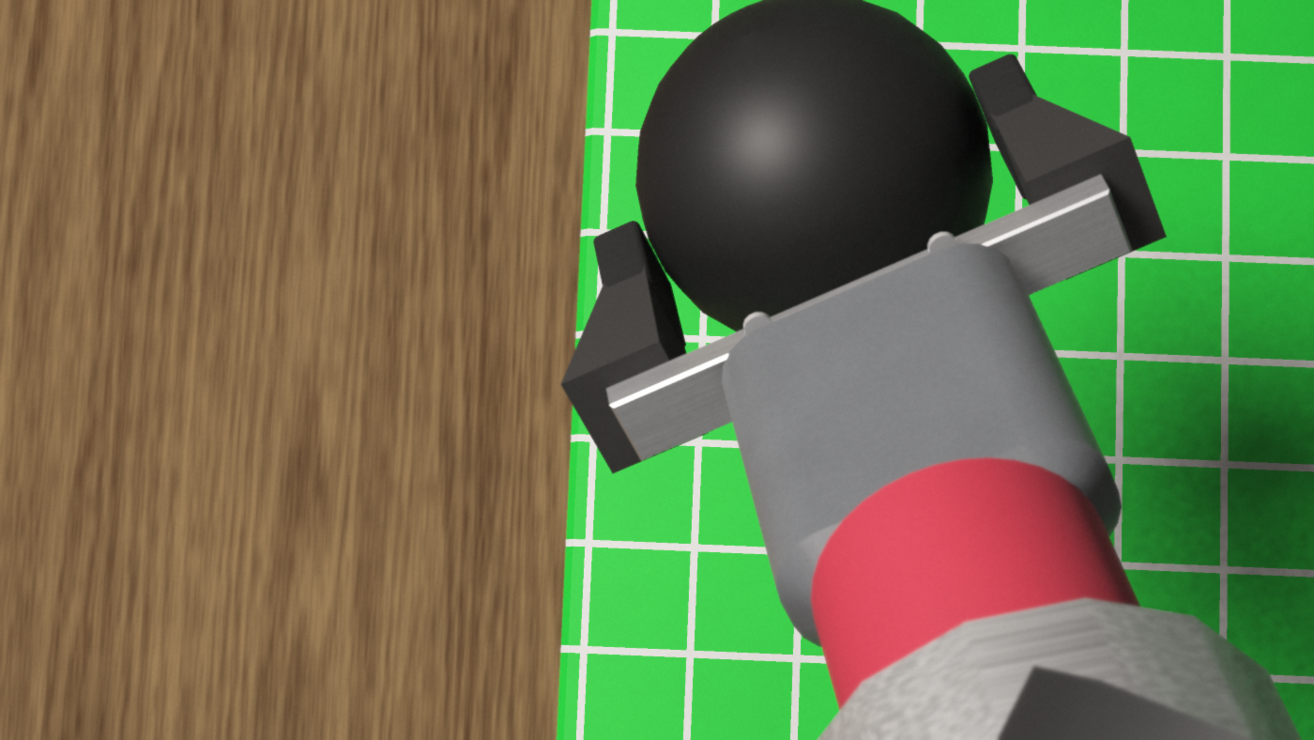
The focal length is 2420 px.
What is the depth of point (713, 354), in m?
0.416
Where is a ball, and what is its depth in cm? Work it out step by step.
Pixel: (806, 154)
Edges: (641, 212), (963, 72)
Apparent size = sqrt((963 - 641)**2 + (212 - 72)**2) = 351 px
Physical size ~ 6.5 cm
Distance = focal length * physical size / apparent size = 2420 * 6.5 / 351 = 44.8 cm
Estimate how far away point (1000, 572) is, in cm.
32.8
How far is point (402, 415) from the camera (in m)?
1.410
